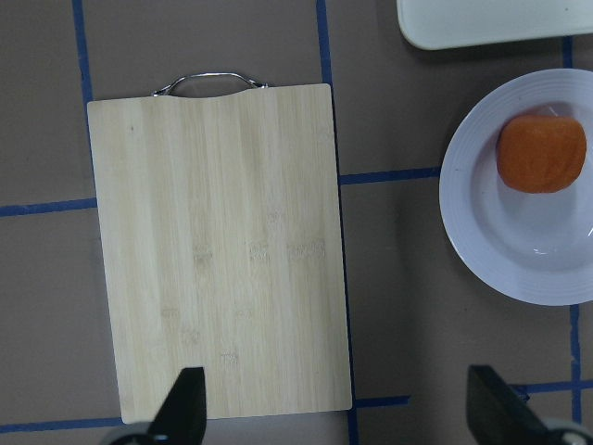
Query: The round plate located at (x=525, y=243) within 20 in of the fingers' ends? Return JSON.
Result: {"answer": true}
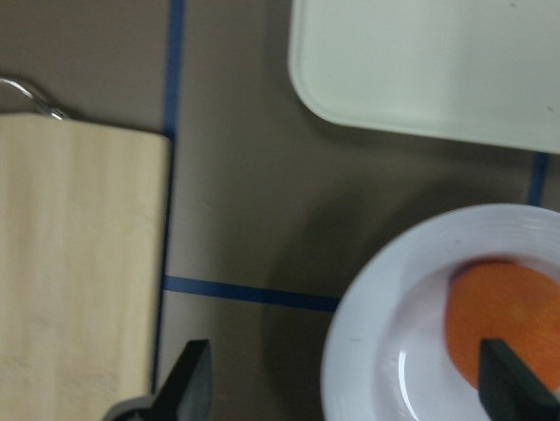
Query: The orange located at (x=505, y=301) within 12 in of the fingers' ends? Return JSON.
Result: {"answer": true}
